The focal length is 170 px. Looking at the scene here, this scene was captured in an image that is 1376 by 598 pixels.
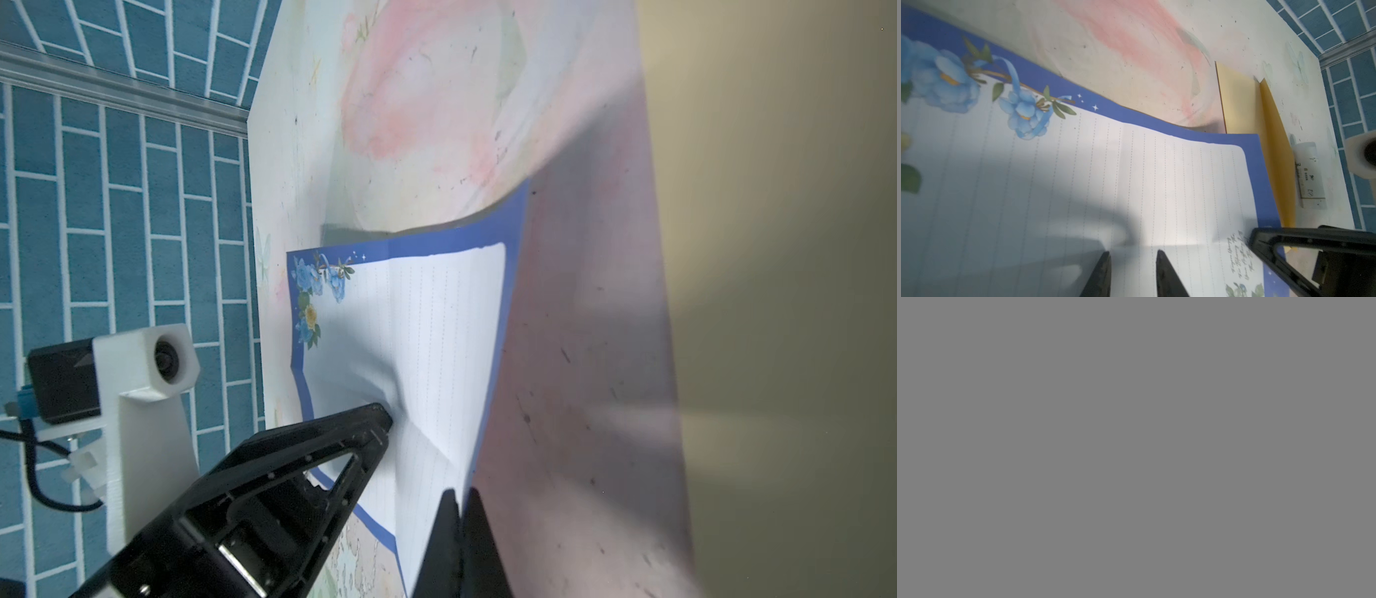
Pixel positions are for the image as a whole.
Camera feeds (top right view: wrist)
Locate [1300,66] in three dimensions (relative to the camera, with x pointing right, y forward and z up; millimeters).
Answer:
(379, 375, 202)

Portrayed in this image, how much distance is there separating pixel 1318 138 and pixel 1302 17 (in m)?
0.270

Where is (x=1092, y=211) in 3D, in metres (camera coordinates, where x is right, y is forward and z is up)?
(-0.023, 0.097, -0.027)

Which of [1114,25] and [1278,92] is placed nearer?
[1114,25]

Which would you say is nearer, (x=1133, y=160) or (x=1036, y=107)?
(x=1036, y=107)

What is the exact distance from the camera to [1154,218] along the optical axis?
0.115 m

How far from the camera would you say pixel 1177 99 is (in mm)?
151

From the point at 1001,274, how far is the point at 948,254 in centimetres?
2.1

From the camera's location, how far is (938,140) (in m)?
0.070

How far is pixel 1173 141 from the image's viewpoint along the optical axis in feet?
0.449

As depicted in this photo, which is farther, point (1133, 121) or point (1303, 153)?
point (1303, 153)

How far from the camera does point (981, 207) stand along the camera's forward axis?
7.4cm

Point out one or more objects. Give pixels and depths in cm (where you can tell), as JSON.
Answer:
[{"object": "white glue stick", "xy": [1309, 174], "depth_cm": 25.5}, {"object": "yellow envelope", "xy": [1237, 103], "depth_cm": 20.6}, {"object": "sheet", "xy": [1081, 180], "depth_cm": 9.7}, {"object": "white cap-like cylinder", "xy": [1363, 159]}]

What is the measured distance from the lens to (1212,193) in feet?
0.484

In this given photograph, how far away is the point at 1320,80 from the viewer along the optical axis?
1.502 ft

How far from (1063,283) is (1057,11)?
0.493ft

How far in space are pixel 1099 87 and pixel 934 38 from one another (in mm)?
76

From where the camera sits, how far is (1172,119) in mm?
143
